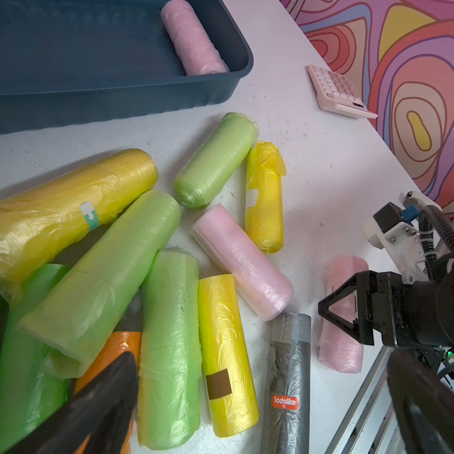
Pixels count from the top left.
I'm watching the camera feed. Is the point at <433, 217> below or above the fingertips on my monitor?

The point at <433, 217> appears above the fingertips in the photo.

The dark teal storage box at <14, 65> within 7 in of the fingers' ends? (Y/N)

N.

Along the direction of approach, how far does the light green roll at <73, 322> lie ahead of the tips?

Approximately 6.3 cm.

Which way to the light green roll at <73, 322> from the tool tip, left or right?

My answer: left.

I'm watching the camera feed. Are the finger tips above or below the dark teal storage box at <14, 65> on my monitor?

In the image, the finger tips are below the dark teal storage box at <14, 65>.

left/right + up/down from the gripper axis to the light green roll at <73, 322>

The gripper should go 12.7 cm left and 4.6 cm down.

